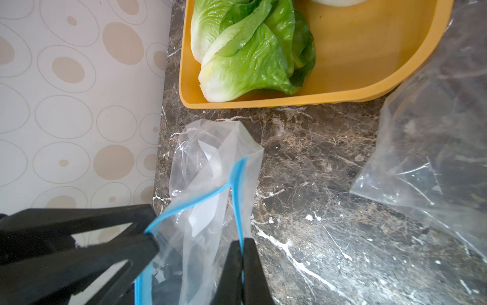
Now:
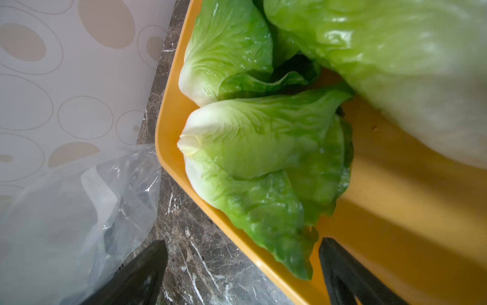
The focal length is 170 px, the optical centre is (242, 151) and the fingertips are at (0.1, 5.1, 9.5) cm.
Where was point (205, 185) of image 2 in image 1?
[223, 83]
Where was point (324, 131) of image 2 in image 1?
out of view
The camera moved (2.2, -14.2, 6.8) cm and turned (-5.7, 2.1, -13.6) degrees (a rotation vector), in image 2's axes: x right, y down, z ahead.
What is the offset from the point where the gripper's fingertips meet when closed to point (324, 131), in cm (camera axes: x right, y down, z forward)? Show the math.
Match in image 1: out of view, so can't triangulate
Estimated depth: about 9.0 cm
Right of the camera = (x - centre x) * depth / focal length = (324 - 242) * 9.0 / 170 = 4.3 cm
Down from the camera = (y - centre y) * depth / focal length = (131 - 151) * 9.0 / 170 = -1.1 cm
From the fingertips = (right, down, depth) - fingertips = (4.3, -1.1, 9.0) - (0.1, 5.1, 9.5) = (4.2, -6.2, -0.5) cm
Is that point where the fingertips would close? no
